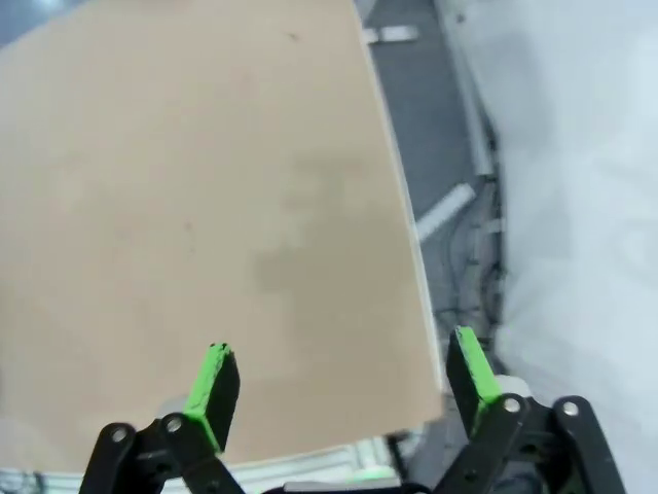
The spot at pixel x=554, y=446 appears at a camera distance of 3.0 inches.
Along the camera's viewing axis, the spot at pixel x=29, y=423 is 14.6 inches out.
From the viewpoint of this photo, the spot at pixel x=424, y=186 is 49.0 inches away.
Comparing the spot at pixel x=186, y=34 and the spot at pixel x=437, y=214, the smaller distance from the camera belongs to the spot at pixel x=186, y=34.
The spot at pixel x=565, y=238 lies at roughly 36.6 inches from the camera.
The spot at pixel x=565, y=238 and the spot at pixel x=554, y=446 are 41.8 inches apart.
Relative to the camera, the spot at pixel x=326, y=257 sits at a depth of 15.0 inches.
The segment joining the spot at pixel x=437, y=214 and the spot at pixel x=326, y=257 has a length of 37.8 inches.
